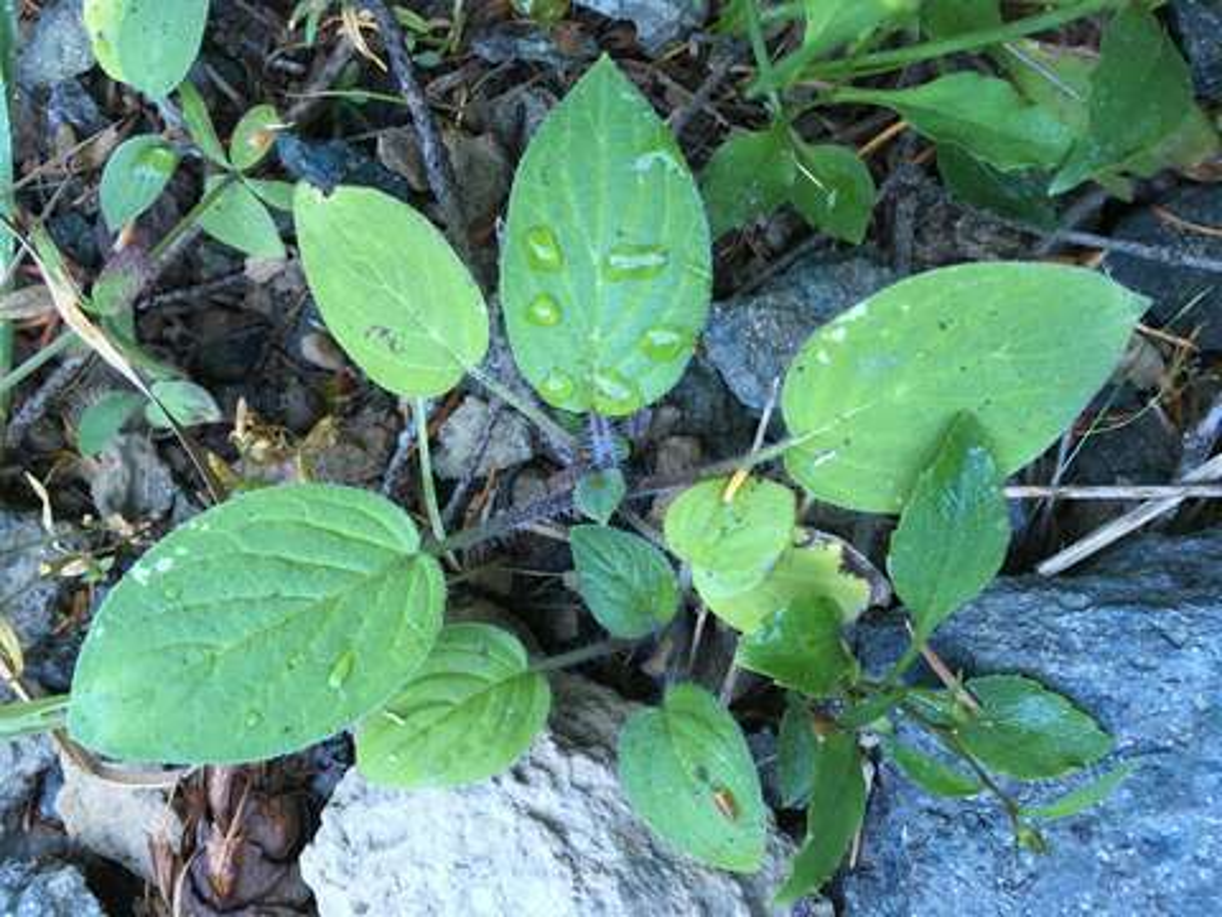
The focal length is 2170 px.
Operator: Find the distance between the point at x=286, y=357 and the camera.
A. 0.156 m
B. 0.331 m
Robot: B.
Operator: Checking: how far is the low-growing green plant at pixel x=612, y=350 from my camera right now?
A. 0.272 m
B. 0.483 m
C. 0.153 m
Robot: A.
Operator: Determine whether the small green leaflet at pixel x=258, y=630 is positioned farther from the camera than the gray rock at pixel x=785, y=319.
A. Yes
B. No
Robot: B.
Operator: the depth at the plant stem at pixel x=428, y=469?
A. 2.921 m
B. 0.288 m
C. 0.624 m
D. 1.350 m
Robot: B.
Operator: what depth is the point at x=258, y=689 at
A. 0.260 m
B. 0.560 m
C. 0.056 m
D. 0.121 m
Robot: A.
